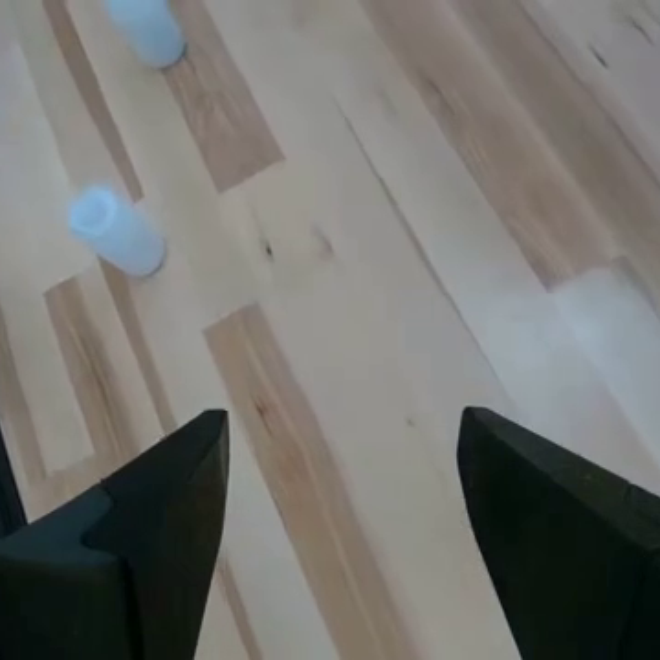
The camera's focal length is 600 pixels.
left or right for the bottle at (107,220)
left
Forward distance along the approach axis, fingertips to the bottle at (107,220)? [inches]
8.6
